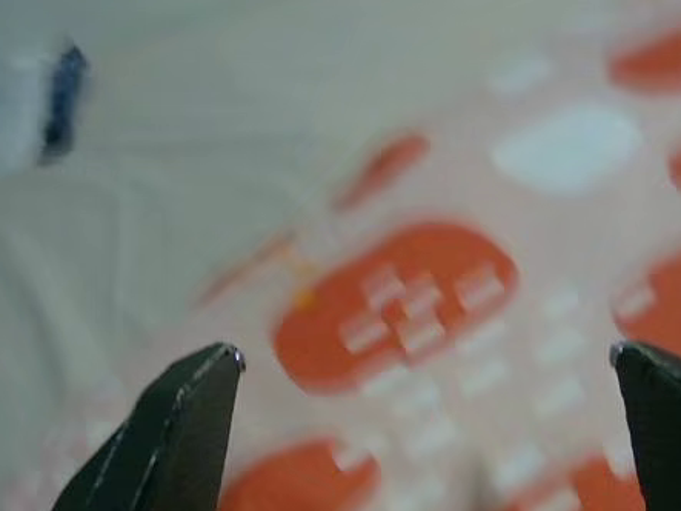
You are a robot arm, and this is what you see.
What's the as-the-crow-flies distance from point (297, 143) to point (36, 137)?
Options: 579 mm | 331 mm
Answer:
331 mm
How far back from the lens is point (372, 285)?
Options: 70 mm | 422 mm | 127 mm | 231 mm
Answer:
231 mm
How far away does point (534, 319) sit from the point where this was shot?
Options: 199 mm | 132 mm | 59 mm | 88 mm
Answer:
199 mm
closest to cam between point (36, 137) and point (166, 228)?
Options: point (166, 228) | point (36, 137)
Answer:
point (166, 228)
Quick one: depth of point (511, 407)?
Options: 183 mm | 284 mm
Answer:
183 mm
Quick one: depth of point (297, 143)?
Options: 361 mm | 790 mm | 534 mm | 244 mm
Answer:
534 mm
